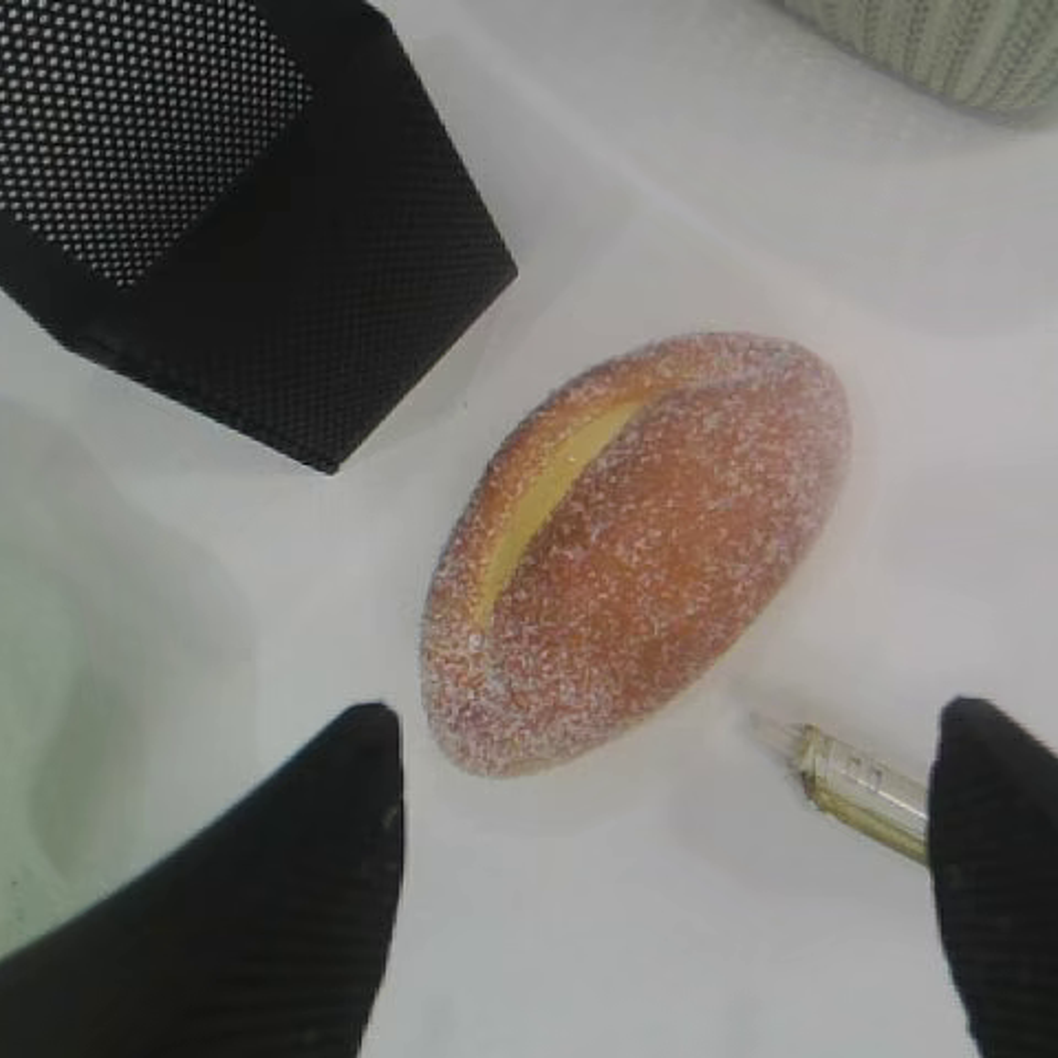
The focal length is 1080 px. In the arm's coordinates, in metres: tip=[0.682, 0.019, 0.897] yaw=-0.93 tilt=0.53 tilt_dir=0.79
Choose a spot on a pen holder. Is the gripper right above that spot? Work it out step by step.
Pen holder: at (999, 56)
Spot straight below the gripper: (706, 721)
Gap right in the picture ≈ 0.065 m
Gap up in the picture ≈ 0.145 m
Picture right, in the arm's axes = (cos(yaw), sin(yaw)) = (cos(-0.93), sin(-0.93)) = (0.598, -0.802)
Picture up, in the arm's axes = (-sin(yaw), cos(yaw)) = (0.802, 0.598)
Move = gap right · picture right + gap up · picture up = 0.065 · (0.598, -0.802) + 0.145 · (0.802, 0.598) = (0.155, 0.035) m
New position = tip + move = (0.682, 0.019) + (0.155, 0.035) = (0.837, 0.054) m
Length of the move = √(0.155² + 0.035²) = 0.159 m
Lined up (within 0.02 m)? 0.159 ≥ 0.02, so no
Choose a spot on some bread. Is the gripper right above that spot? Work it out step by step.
Bread: at (651, 505)
Spot straight below the gripper: (706, 721)
Gap right in the picture ≈ -0.008 m
Gap up in the picture ≈ 0.042 m
Picture right, in the arm's axes = (cos(yaw), sin(yaw)) = (cos(-0.93), sin(-0.93)) = (0.598, -0.802)
Picture up, in the arm's axes = (-sin(yaw), cos(yaw)) = (0.802, 0.598)
Move = gap right · picture right + gap up · picture up = -0.008 · (0.598, -0.802) + 0.042 · (0.802, 0.598) = (0.029, 0.032) m
New position = tip + move = (0.682, 0.019) + (0.029, 0.032) = (0.711, 0.051) m
Length of the move = √(0.029² + 0.032²) = 0.043 m
Lined up (within 0.02 m)? 0.043 ≥ 0.02, so no
